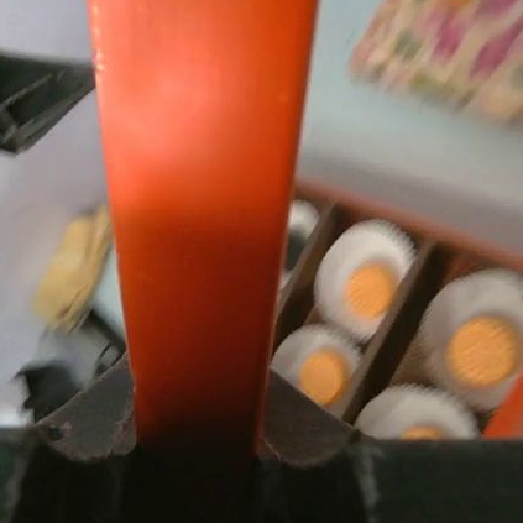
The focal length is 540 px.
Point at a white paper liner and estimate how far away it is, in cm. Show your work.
Location: (411, 406)
Endpoints: (361, 411), (470, 411)
Size in the image = 470 − 361 = 109 px
Actual size ≈ 8.0 cm
Distance = focal length × actual size / size in the image = 540 × 8.0 / 109 = 39.6 cm
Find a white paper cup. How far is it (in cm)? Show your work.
Location: (493, 293)
Endpoints: (445, 389), (515, 272)
Size in the image = √((515 − 445)² + (389 − 272)²) = 136 px
Actual size ≈ 9.6 cm
Distance = focal length × actual size / size in the image = 540 × 9.6 / 136 = 38.1 cm
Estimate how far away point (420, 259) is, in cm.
41.7
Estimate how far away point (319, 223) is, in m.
0.498
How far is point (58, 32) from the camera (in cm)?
77.2
